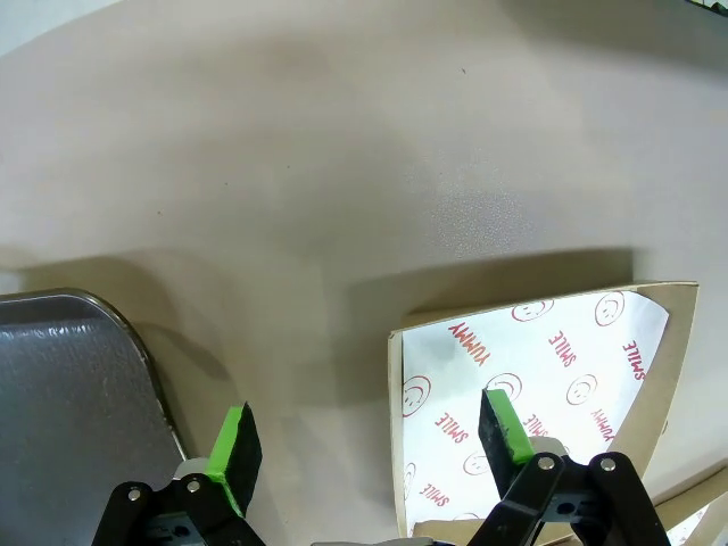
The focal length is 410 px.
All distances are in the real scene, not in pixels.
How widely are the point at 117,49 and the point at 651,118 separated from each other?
0.22m

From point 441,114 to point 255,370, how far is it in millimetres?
120

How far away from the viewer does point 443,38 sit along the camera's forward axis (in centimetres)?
12.5

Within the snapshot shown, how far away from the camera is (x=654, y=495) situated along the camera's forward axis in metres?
0.22

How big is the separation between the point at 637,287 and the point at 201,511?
175mm

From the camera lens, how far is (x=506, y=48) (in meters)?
0.13

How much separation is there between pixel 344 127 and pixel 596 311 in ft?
0.42

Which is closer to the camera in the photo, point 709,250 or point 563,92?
point 563,92

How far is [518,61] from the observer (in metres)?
0.13

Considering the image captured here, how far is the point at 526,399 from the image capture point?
0.566ft

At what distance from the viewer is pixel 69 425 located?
0.16 metres

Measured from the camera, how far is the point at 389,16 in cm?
12.1

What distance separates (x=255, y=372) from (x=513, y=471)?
0.10 meters

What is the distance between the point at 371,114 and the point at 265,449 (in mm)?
146

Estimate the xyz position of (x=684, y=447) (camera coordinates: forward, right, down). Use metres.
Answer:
(0.205, 0.222, 0.117)

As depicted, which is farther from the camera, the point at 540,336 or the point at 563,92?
the point at 540,336

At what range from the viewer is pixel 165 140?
0.423 feet

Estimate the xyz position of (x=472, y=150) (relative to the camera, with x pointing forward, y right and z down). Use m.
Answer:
(0.138, 0.039, -0.045)

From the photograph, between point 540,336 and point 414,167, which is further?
point 540,336

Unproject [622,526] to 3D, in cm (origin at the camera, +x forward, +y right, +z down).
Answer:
(6.4, 5.5, 5.3)

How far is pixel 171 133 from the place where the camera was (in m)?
0.13
